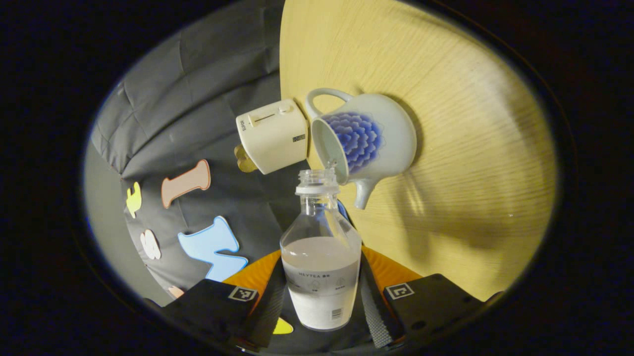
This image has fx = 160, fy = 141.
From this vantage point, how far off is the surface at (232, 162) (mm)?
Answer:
552 millimetres
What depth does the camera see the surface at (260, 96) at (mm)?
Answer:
501 millimetres
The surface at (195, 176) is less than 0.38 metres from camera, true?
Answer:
no
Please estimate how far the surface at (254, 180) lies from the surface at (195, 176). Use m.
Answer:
0.29 metres
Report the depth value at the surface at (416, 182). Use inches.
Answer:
5 inches
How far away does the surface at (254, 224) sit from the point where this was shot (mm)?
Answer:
502 millimetres
